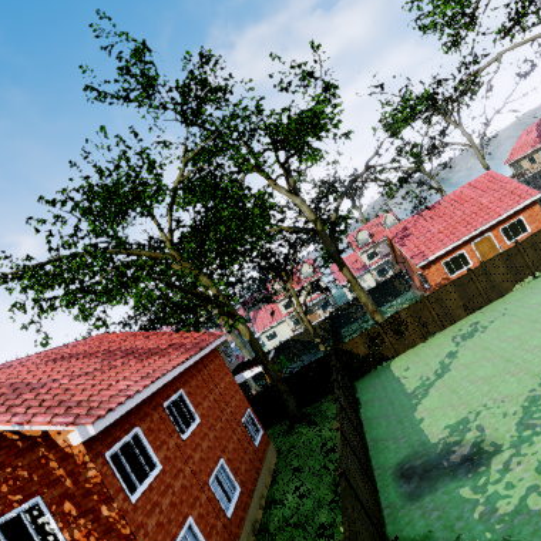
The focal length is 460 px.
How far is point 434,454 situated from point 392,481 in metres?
1.65

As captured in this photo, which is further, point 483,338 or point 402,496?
point 483,338

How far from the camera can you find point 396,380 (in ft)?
77.3

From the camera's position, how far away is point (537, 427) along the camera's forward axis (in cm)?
1256

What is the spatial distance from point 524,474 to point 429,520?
272 cm

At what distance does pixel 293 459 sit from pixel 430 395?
7011 mm

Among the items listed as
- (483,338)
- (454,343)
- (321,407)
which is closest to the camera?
(483,338)

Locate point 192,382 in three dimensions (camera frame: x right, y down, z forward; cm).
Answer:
(-308, 457, 1887)

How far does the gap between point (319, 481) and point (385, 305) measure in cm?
3407

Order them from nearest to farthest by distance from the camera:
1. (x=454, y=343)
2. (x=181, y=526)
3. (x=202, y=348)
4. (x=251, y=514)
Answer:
(x=181, y=526) → (x=251, y=514) → (x=202, y=348) → (x=454, y=343)

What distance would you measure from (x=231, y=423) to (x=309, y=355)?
27.8 meters

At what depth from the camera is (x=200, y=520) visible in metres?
13.8

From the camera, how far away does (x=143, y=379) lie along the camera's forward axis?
14718mm

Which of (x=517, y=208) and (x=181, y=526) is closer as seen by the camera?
(x=181, y=526)

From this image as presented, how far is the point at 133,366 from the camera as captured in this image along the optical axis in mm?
16392

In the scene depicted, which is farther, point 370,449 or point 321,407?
point 321,407

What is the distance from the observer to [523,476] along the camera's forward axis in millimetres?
11054

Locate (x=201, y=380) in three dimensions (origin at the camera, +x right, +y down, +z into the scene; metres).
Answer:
(-2.87, 4.73, 19.76)

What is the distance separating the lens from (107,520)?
36.4 feet

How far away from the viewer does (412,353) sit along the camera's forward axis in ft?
87.0

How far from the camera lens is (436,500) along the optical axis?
40.2ft

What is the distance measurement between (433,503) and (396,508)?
1239 millimetres

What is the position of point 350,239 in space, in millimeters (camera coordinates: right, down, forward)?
(13127, -4844, 72343)
